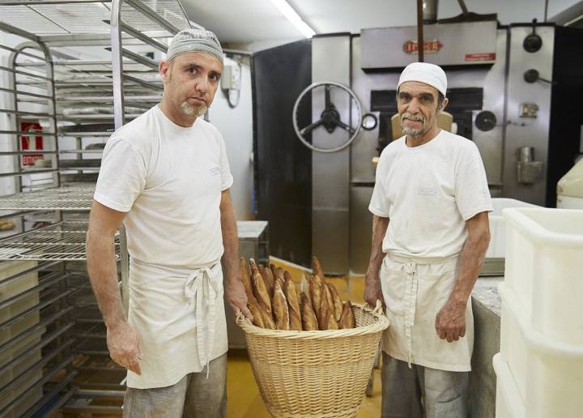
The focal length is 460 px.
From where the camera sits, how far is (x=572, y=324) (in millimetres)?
687

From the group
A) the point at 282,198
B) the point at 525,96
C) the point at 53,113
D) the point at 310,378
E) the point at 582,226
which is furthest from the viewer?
the point at 282,198

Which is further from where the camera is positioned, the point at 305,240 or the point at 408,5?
the point at 408,5

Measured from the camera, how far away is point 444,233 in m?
1.73

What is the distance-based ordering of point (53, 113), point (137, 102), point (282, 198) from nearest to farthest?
point (137, 102), point (53, 113), point (282, 198)

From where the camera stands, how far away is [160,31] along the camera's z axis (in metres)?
2.33

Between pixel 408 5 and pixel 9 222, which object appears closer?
pixel 9 222

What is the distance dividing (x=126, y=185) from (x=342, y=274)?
3696mm

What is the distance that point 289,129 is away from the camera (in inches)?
197

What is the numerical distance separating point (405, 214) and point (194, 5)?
5135mm

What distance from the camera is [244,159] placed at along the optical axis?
24.9 feet

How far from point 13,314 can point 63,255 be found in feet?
2.24

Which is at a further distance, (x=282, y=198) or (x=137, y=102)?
(x=282, y=198)

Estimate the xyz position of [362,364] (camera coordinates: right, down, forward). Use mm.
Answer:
(261, 574, 1695)

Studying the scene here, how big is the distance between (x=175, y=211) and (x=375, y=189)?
930 mm

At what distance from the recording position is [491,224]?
80.9 inches

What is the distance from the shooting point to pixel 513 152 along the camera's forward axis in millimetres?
4355

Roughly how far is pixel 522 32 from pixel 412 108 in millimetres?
3219

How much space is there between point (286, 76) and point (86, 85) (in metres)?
2.66

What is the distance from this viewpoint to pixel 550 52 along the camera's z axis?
13.9 feet

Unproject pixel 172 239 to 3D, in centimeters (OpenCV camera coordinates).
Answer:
(-39, 10, 150)

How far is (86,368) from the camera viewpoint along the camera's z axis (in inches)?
97.9

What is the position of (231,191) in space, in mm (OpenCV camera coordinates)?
(-881, -258, 6812)
